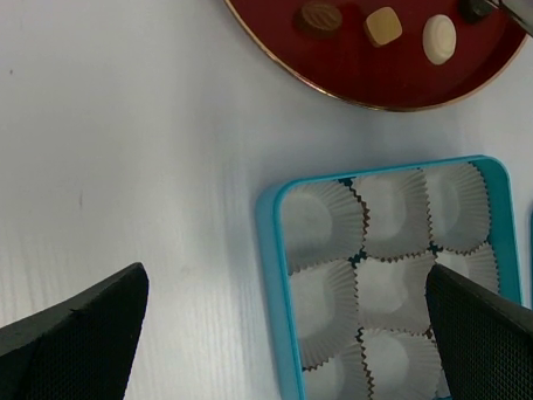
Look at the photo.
Prompt: Would cropping away the left half of the photo leave the part of the blue box at x=502, y=238 in it?
Response: yes

Prompt: If I flick the blue box at x=502, y=238 sideways toward whichever left-or-right border of the image is farthest, does it go left or right?
Response: left

